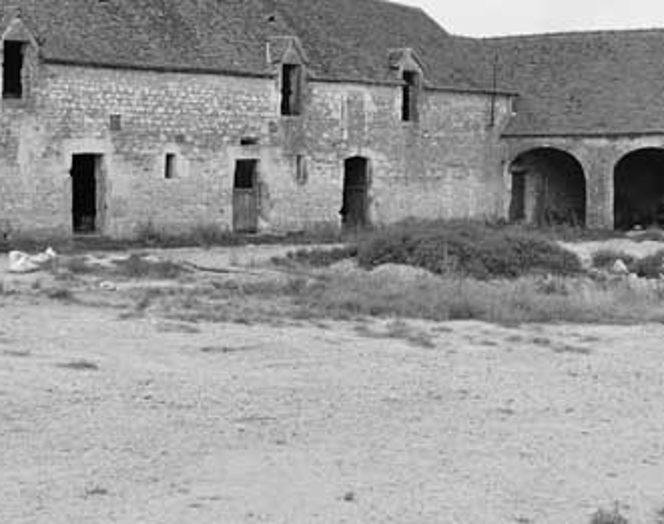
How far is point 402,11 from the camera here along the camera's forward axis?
36766 mm

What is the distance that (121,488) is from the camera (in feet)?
24.4

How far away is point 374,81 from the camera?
31.5 metres

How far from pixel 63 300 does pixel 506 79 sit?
2321 centimetres

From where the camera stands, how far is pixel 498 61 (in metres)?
37.2

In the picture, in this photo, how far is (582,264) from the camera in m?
23.3

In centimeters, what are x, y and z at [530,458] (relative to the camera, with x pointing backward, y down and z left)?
(-848, 130, -132)

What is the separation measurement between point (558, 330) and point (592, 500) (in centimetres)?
741

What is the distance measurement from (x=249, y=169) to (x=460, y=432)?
20598 mm

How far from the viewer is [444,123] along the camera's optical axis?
1336 inches

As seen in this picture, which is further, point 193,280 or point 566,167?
point 566,167

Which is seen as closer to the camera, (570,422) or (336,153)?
(570,422)

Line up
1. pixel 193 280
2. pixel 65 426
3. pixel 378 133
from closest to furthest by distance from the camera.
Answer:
pixel 65 426 → pixel 193 280 → pixel 378 133

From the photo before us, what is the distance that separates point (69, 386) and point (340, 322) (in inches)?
207

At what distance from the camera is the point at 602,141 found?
3338 cm

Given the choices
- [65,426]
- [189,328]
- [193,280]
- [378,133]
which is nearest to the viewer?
[65,426]

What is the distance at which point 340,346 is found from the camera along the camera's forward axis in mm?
13011

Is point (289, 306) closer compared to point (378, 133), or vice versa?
point (289, 306)

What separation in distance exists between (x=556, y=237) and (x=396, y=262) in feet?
34.6

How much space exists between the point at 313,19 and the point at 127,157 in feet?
26.4

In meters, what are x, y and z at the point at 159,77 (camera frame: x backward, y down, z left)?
(-26.89, -4.02, 3.76)

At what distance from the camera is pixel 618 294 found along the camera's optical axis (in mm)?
18590

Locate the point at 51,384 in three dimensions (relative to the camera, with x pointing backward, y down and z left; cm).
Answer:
(-1026, 99, 229)
